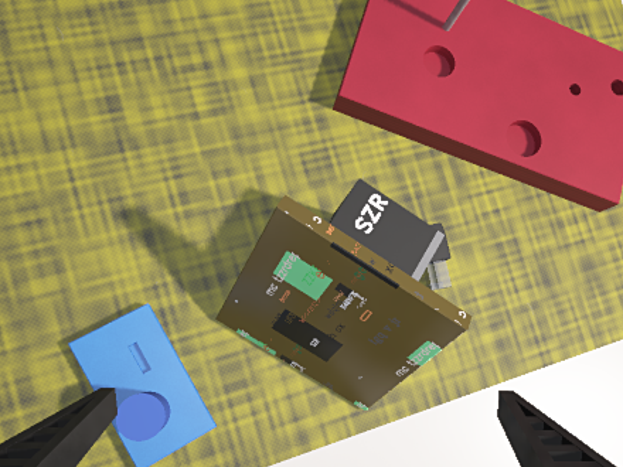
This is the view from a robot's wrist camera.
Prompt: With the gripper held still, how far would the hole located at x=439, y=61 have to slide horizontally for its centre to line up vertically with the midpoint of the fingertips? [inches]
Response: Approximately 8.0 inches.

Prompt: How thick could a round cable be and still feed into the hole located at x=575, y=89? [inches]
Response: Approximately 0.3 inches.

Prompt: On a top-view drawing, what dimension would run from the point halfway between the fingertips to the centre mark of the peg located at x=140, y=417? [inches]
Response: Approximately 2.0 inches.

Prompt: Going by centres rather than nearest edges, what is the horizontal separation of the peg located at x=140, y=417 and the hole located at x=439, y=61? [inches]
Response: Approximately 9.5 inches.

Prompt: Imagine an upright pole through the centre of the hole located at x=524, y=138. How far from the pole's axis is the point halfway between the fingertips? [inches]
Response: Approximately 7.9 inches.

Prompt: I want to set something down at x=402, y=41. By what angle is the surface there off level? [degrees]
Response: Approximately 0°.

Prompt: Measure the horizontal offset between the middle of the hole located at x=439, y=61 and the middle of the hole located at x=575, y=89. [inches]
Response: Approximately 3.4 inches.

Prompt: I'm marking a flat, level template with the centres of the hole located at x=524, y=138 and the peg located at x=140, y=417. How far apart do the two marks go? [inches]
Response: Approximately 9.7 inches.

